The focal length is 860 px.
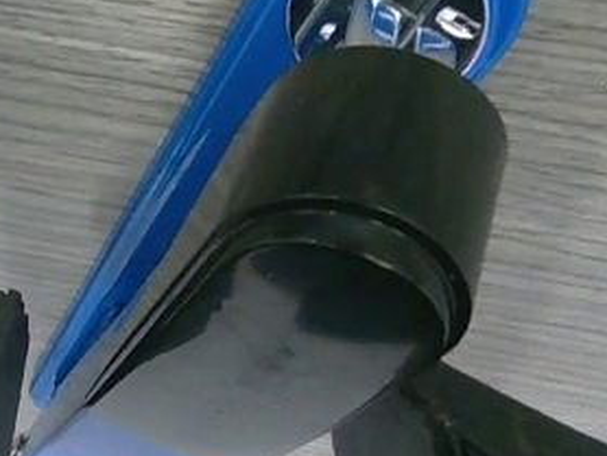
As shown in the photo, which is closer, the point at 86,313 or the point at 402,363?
the point at 402,363

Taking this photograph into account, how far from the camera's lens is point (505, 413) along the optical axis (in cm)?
9.5

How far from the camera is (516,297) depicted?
0.558 ft

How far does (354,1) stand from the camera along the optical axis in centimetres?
12.1

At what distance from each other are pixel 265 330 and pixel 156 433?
3.5cm

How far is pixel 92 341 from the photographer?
0.587 ft

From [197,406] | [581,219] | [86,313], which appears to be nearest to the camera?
[197,406]

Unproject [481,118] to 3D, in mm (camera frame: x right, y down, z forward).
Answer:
(18, -11, 93)

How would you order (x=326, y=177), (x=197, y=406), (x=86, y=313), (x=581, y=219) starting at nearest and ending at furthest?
(x=326, y=177)
(x=197, y=406)
(x=581, y=219)
(x=86, y=313)

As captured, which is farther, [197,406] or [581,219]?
[581,219]

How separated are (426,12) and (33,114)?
76 millimetres

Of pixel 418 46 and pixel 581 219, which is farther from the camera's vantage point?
pixel 581 219

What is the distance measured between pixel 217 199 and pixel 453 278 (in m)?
0.027

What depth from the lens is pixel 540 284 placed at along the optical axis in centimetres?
16.7

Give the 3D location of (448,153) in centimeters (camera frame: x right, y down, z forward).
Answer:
(1.4, -0.7, 8.7)

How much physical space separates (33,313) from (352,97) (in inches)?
5.04

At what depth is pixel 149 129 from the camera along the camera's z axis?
15.4 cm

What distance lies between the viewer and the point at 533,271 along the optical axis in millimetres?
165

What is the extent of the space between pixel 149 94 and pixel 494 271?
72 mm

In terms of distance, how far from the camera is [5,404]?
12.9 cm

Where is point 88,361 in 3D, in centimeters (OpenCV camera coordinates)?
(-3.3, 2.1, 13.1)

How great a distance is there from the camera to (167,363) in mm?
103

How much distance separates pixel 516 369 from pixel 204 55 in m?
0.093
